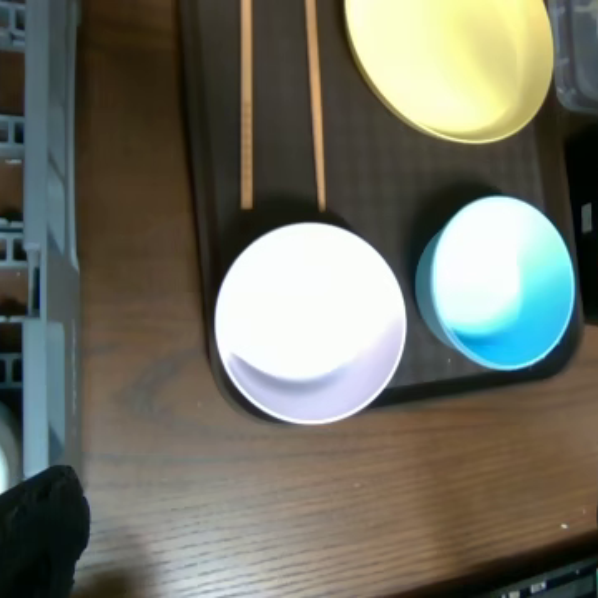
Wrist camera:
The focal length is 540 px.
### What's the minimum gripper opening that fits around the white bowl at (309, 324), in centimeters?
Close to 12.1 cm.

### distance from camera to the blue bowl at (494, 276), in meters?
Somewhere near 0.412 m.

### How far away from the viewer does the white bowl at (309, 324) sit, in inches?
Roughly 14.3 in.

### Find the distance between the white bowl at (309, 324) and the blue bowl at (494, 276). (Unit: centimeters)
15.1 cm

